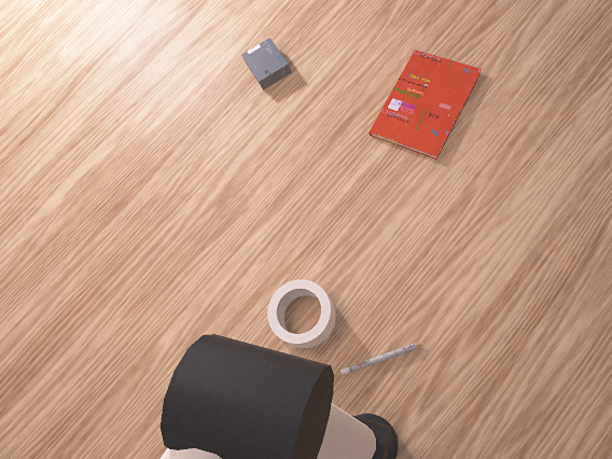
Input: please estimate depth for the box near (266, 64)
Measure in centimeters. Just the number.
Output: 110.1
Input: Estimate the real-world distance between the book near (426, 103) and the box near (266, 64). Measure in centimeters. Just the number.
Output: 33.9
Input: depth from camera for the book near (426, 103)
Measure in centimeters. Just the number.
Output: 100.1
